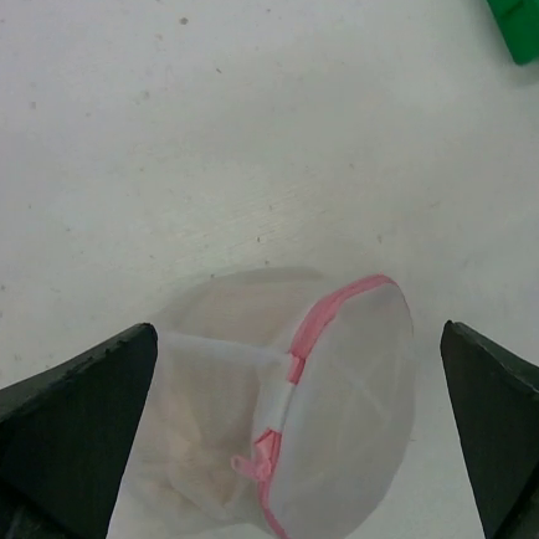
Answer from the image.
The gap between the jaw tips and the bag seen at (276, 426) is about 10.8 cm.
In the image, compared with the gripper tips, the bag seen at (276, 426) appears lower.
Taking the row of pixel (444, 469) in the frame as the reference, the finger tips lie above it.
